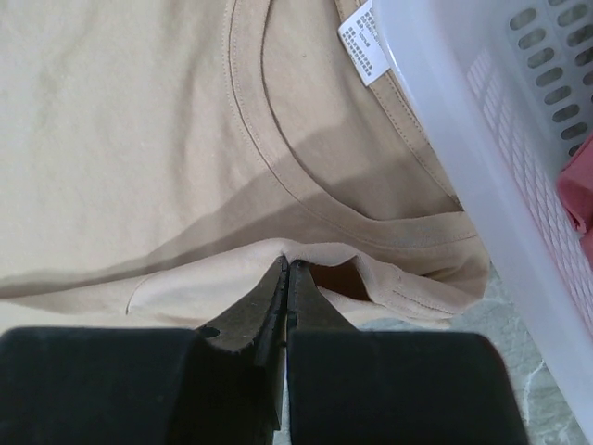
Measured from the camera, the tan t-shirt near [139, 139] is 24 centimeters away.
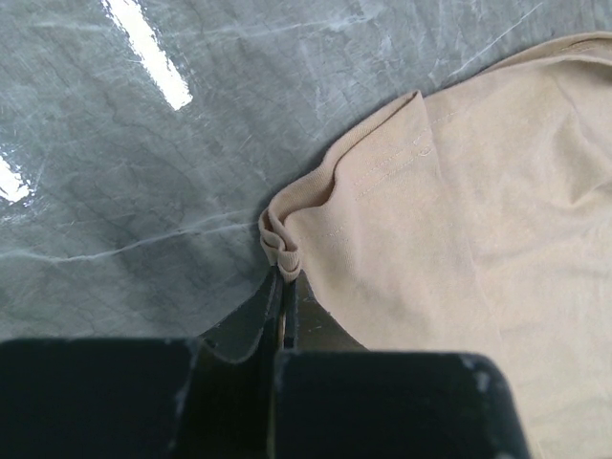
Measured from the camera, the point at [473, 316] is 23 centimeters away.
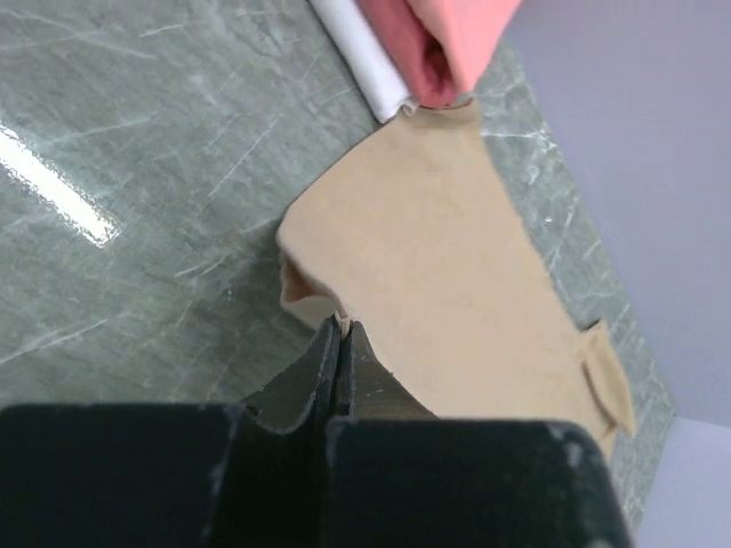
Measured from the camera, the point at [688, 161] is 51 centimeters away.
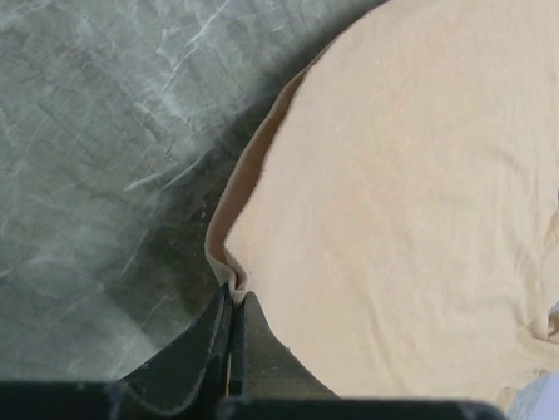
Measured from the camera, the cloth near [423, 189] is 34 centimeters away.
